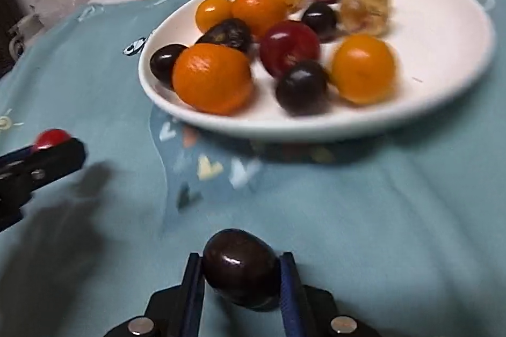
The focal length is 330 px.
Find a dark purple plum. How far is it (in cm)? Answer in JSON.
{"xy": [240, 267], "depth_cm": 11.1}
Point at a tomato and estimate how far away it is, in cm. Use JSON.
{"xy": [52, 138], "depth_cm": 16.8}
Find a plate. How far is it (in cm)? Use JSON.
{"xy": [446, 43], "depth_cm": 17.9}
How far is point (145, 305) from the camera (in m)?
0.143
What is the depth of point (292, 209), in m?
0.152
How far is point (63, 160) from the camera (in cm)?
15.9
